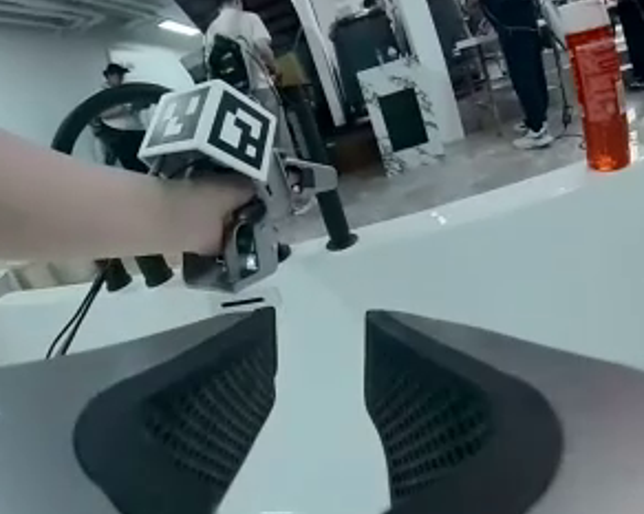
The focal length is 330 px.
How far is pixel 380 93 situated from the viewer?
9.808 ft

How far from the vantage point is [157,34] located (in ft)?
18.837

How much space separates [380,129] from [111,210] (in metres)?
3.282

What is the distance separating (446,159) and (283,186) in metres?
3.329

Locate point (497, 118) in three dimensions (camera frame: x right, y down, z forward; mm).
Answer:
(2141, -1527, 3500)

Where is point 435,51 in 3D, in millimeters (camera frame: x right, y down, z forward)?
(1317, -2186, 3111)

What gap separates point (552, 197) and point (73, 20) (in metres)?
6.415

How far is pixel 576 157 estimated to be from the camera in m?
2.279

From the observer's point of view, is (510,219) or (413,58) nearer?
(510,219)

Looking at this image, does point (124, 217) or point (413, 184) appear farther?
point (413, 184)

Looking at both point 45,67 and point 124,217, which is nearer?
point 124,217

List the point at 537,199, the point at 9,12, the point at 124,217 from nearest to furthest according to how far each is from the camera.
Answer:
the point at 124,217 < the point at 537,199 < the point at 9,12

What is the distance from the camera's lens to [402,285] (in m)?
0.508

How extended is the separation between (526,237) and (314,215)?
289.3 centimetres

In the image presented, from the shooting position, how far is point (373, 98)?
302.5 cm

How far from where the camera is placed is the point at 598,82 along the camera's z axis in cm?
37.6

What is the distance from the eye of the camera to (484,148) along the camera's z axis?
3190 millimetres

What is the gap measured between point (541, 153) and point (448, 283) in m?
2.903

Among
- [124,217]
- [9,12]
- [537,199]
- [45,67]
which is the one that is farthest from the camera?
[45,67]

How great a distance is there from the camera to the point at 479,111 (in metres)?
3.778

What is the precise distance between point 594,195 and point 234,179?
21.05 inches

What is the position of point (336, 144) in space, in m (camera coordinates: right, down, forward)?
(0.187, -1.379, 4.001)

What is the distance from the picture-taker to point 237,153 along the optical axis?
307 mm
